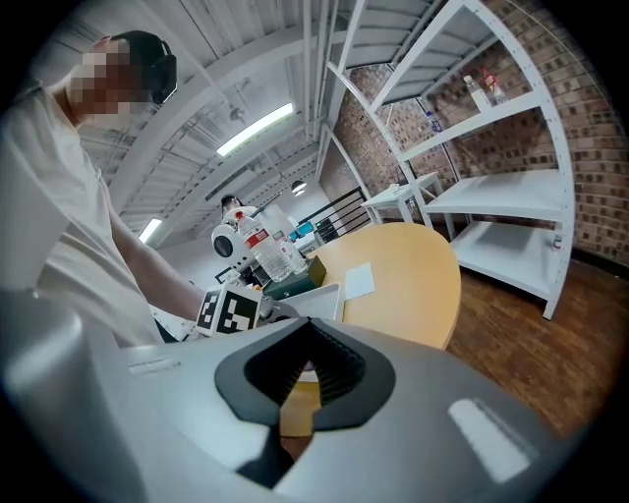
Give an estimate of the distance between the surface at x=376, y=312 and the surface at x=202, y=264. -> approximately 16.6 feet
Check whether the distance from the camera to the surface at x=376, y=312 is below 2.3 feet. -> yes
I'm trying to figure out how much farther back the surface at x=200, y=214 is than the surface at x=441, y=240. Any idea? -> approximately 11.2 feet
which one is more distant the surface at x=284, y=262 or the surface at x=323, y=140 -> the surface at x=323, y=140
